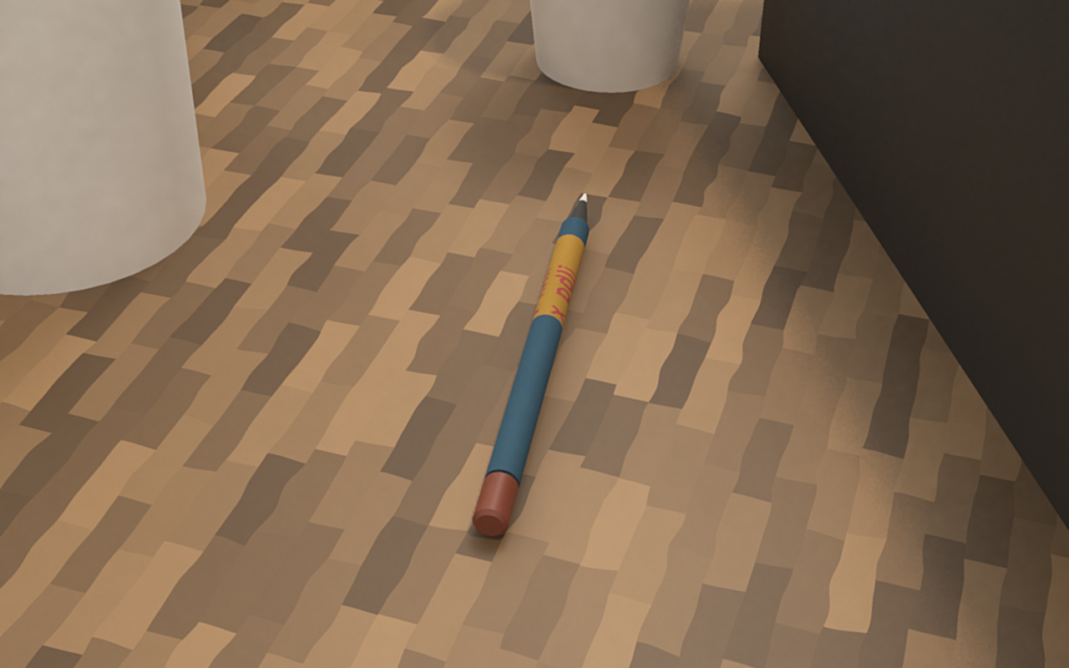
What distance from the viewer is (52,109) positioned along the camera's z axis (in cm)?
40.1

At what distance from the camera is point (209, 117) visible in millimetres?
514

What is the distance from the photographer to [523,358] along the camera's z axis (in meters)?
0.40

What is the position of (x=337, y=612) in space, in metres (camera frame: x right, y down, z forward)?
(-0.042, 0.060, 0.337)

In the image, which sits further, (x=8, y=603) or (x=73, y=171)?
(x=73, y=171)

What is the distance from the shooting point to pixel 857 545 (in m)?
0.35

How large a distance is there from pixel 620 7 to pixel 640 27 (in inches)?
0.41

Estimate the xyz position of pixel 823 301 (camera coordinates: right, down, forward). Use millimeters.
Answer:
(80, -9, 432)

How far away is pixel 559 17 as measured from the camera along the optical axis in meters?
0.52

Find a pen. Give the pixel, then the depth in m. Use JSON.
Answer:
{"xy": [531, 378], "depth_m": 0.390}

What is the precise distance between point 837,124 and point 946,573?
0.18 meters

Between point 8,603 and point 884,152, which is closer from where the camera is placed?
point 8,603

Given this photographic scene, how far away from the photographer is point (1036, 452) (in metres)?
0.37

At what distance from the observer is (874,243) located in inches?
17.98

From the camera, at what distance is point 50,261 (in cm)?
42.5

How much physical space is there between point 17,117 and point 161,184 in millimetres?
47

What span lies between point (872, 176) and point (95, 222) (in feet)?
0.72

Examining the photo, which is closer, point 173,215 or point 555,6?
point 173,215
